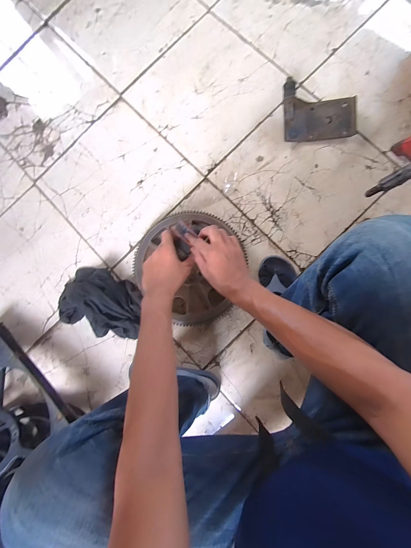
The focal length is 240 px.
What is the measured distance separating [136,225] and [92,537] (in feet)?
2.157

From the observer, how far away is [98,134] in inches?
30.16

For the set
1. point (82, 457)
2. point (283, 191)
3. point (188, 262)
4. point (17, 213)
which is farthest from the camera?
point (17, 213)

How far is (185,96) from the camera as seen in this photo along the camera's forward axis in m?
0.747

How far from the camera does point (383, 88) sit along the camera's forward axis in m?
0.693

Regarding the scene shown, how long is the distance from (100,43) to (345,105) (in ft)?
2.630

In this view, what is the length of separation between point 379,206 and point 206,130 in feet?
1.819

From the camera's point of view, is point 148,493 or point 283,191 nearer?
point 148,493

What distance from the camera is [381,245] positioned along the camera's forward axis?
24.1cm

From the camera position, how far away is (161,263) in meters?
0.420

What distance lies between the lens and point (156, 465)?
0.244 metres

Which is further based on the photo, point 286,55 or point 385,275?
point 286,55

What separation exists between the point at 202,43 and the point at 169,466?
106.8cm

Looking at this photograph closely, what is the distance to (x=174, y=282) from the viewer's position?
42.3 cm

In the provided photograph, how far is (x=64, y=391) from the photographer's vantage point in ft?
2.271

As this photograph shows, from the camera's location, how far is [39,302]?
29.11 inches

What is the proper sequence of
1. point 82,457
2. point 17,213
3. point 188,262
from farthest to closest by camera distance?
point 17,213
point 188,262
point 82,457

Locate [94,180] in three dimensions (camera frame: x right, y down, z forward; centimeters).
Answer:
(-35.6, -29.8, 76.1)

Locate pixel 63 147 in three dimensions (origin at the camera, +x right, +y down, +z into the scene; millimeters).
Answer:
(-472, -419, 787)

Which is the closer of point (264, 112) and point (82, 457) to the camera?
point (82, 457)

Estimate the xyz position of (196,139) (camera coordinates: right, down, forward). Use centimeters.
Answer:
(-2.7, -41.4, 73.3)

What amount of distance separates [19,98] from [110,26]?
1.274 feet

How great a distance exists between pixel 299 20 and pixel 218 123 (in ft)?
1.329
